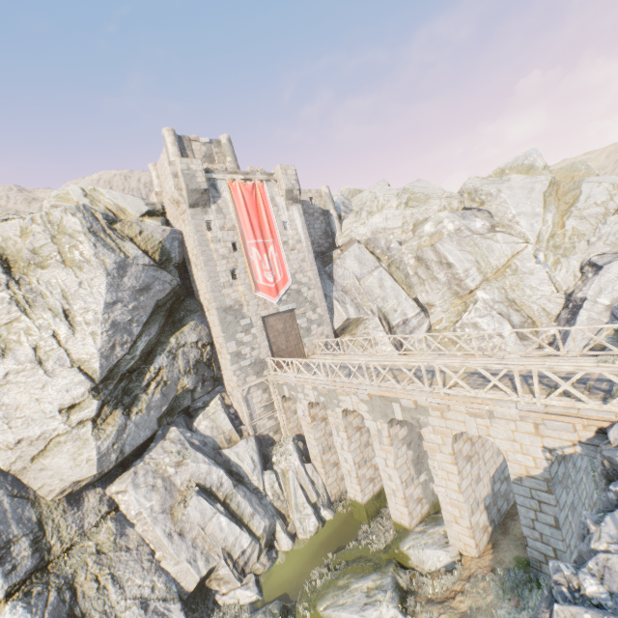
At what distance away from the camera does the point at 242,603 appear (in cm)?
1446

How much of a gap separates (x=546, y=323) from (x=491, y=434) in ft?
57.3

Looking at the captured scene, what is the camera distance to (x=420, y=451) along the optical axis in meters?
15.3

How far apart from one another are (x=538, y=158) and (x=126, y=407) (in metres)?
37.3

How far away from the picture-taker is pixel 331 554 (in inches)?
597

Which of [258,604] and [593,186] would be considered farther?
[593,186]

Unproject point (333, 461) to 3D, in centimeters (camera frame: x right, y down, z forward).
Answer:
(155, 959, 1948)

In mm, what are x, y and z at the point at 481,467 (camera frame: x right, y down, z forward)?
(7121, 6562, 12766)

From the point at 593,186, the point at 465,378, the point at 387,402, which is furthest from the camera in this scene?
the point at 593,186

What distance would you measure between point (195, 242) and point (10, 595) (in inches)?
684

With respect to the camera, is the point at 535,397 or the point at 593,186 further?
the point at 593,186

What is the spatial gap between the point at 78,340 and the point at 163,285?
5446 mm

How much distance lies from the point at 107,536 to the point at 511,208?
34631 mm

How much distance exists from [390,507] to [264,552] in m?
7.15

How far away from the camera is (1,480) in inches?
536

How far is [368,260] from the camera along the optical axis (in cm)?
2861

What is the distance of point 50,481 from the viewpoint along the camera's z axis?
46.5 ft

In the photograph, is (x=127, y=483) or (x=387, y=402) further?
(x=127, y=483)

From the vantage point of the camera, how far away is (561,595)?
4098 mm

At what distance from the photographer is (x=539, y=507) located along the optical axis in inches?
380

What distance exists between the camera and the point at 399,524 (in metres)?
14.8

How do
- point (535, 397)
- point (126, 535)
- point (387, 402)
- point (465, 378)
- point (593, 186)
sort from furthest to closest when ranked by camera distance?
point (593, 186)
point (126, 535)
point (387, 402)
point (465, 378)
point (535, 397)

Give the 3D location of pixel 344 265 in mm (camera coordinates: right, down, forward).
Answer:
(3254, -4057, 28531)
